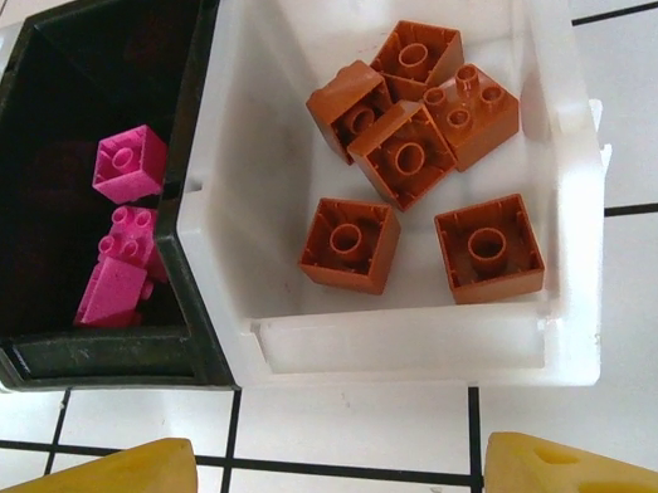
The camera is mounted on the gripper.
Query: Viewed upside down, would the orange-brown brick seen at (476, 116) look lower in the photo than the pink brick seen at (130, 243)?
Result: Yes.
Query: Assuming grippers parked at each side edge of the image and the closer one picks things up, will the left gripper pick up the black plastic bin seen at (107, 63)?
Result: Yes.
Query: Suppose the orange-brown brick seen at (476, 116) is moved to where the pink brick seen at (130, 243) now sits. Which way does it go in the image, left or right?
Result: Left.
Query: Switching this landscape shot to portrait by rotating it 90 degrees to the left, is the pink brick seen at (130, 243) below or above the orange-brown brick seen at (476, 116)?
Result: Below.
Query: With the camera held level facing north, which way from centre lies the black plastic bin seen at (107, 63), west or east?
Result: West.
